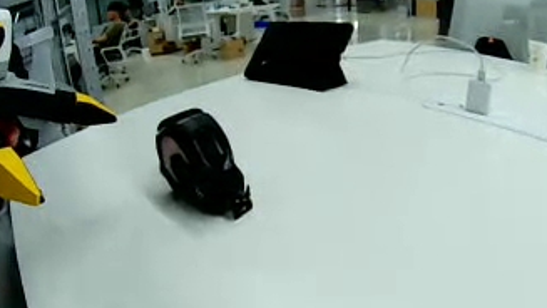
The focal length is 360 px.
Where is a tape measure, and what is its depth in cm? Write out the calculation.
Pixel: (199, 161)
Endpoints: (177, 115), (219, 213)
Span in the image = √((219 − 177)² + (213 − 115)²) = 107 px
True span ≈ 9.7 cm
Distance from the camera = focal length × true span / span in the image = 360 × 9.7 / 107 = 32.6 cm
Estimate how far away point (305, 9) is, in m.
4.955
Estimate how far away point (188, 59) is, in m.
4.206
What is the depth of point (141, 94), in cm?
320.1
